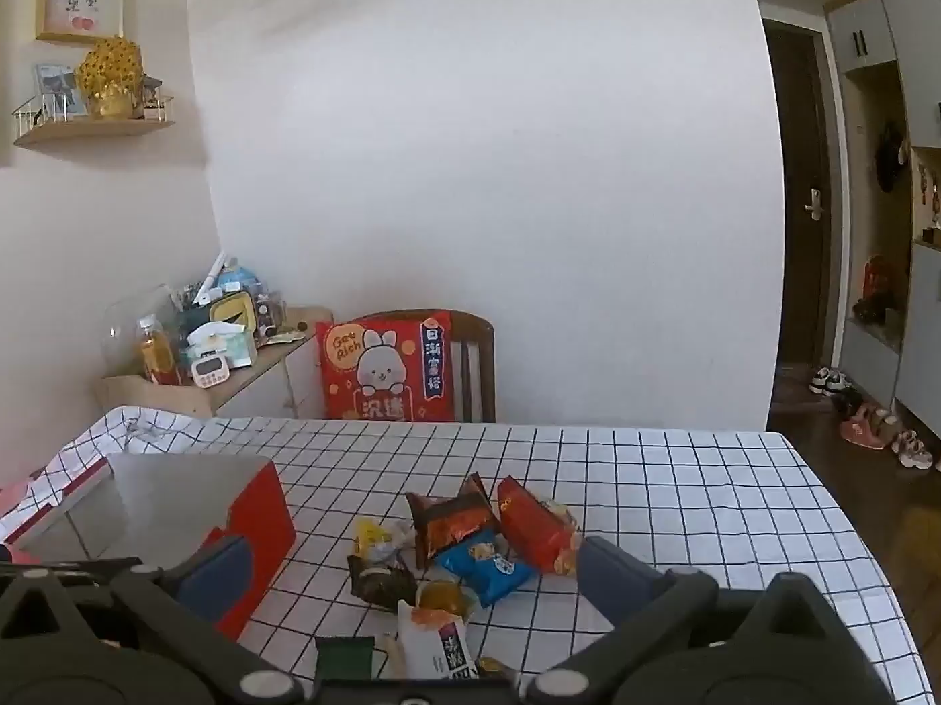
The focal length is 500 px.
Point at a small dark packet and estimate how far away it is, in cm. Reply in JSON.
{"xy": [380, 586], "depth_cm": 40.9}
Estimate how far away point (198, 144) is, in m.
1.173
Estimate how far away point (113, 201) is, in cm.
100.2
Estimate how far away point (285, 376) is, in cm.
118.5
